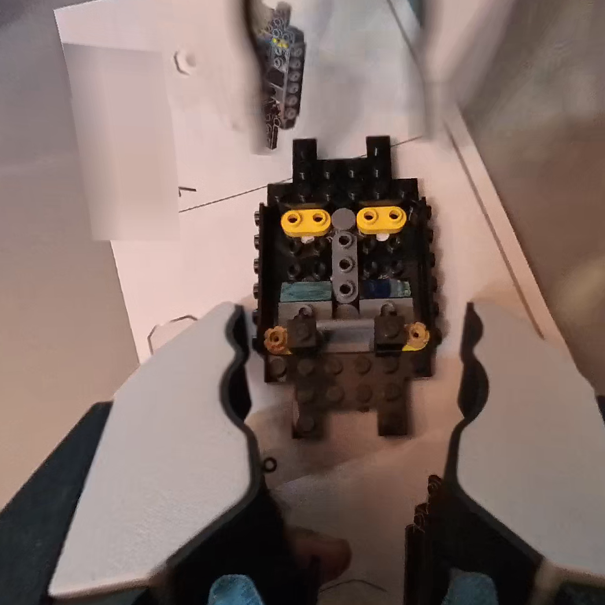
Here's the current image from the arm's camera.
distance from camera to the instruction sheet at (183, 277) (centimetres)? 15.9 cm
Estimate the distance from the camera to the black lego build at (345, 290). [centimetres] 14.2 cm
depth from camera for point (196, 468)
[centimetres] 7.7 cm
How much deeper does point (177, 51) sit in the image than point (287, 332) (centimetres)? 5.2 cm
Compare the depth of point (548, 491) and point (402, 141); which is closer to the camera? point (548, 491)
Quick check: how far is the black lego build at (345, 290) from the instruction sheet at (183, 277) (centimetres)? 5.5 cm
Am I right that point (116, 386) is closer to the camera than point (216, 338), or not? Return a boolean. false
